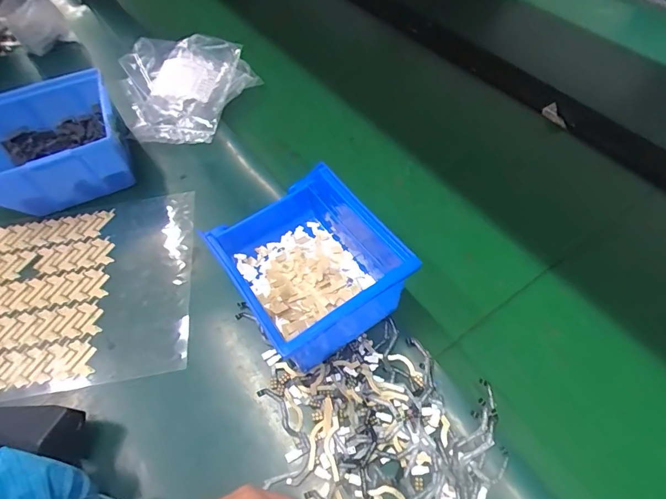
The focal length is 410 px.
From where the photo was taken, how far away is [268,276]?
0.344 meters

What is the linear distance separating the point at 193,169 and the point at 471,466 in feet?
1.173

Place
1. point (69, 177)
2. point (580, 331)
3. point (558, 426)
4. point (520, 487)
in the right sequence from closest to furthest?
point (520, 487)
point (558, 426)
point (580, 331)
point (69, 177)

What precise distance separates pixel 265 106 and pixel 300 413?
37.9 cm

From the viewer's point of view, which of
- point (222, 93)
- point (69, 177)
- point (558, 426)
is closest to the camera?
point (558, 426)

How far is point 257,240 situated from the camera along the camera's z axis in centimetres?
35.3

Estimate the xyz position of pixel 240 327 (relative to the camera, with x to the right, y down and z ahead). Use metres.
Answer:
(-0.073, 0.062, 0.327)

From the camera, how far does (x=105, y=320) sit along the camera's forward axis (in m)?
0.338

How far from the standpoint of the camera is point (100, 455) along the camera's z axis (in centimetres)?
29.1

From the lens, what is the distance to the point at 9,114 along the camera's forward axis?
43.0 cm

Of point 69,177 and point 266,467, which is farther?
point 69,177

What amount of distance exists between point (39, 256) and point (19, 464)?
0.214 m

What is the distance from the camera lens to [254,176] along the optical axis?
1.358 ft

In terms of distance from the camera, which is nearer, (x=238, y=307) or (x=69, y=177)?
(x=238, y=307)

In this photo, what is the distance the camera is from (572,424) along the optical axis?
28.9cm

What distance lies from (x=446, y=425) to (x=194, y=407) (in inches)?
6.98

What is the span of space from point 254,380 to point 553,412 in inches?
8.45

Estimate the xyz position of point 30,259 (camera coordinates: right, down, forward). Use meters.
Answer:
(-0.278, 0.009, 0.380)

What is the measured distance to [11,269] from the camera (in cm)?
37.3

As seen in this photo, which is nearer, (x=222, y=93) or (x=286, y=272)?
(x=286, y=272)

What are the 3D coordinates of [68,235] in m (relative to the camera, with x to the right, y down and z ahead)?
(-0.251, -0.013, 0.392)

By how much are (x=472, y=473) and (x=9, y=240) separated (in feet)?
1.444

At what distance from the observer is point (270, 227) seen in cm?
35.2
